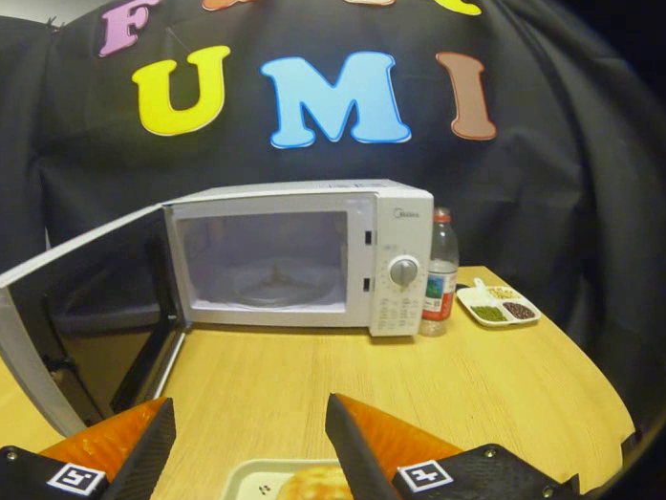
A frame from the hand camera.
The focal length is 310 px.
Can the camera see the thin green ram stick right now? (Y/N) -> N
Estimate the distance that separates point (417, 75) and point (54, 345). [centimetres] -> Estimated: 91.7 cm.
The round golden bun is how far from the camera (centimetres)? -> 17.0 cm.
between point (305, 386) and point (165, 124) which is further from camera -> Point (165, 124) is the farther one.
